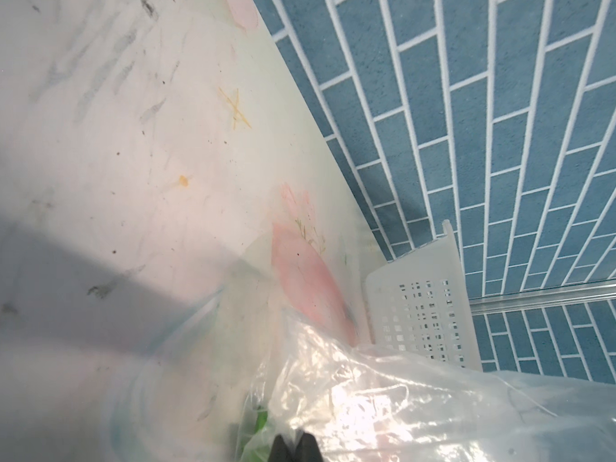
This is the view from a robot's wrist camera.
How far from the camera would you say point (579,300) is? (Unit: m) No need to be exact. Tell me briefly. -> Approximately 0.72 m.
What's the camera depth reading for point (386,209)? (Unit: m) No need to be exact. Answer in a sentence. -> It's roughly 0.50 m from the lens.
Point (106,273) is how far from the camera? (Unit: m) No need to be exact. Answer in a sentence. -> That's 0.09 m.
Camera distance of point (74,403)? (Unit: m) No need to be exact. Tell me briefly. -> 0.07 m, roughly.
